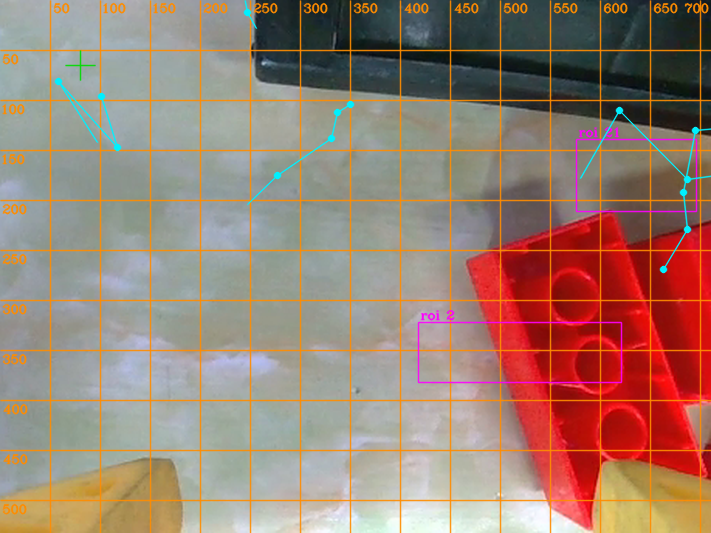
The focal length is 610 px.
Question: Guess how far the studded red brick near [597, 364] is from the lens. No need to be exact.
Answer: 0.14 m.

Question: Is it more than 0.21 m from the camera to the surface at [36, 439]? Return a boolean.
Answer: False

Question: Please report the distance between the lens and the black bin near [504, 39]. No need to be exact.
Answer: 0.12 m.

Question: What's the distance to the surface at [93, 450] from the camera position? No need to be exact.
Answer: 0.14 m.

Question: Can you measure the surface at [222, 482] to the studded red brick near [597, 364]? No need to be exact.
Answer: 0.09 m.

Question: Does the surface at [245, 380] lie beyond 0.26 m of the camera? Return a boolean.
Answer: False

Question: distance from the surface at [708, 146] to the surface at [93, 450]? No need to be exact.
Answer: 0.18 m.

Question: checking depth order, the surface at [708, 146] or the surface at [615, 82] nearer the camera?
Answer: The surface at [615, 82].

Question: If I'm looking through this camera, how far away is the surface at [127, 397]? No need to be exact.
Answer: 0.14 m.

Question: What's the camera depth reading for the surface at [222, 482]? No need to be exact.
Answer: 0.14 m.

